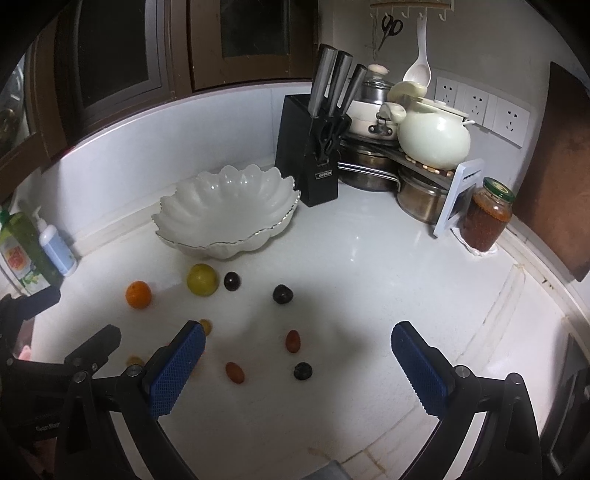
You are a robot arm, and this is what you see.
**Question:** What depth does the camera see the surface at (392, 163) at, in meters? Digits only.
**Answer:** 0.476

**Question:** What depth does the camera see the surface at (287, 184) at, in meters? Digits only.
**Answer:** 0.445

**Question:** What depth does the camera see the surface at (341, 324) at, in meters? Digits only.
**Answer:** 0.292

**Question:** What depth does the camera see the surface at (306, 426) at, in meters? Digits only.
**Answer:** 0.197

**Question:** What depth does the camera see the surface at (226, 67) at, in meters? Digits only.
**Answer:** 0.393

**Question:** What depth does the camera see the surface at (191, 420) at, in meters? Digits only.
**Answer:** 0.193

